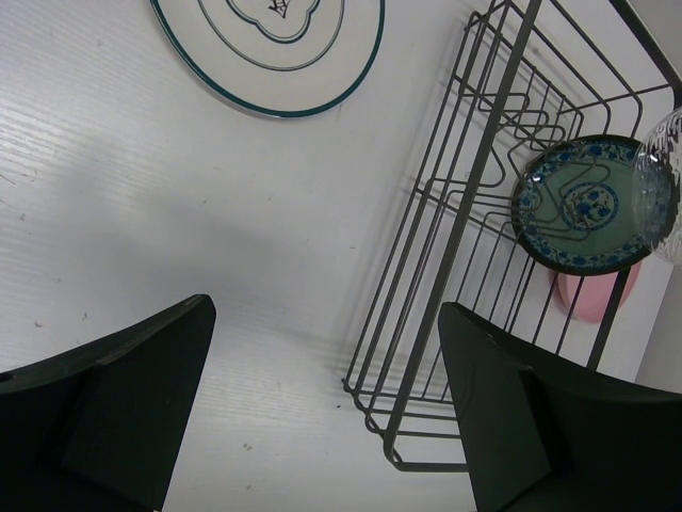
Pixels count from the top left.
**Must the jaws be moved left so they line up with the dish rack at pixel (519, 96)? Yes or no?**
no

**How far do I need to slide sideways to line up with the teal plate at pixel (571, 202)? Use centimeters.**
right: 24.9

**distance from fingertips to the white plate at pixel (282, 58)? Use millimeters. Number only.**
234

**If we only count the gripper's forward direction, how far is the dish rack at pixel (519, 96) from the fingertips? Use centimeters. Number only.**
34.6

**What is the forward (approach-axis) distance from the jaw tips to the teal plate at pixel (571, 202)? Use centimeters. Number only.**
24.8

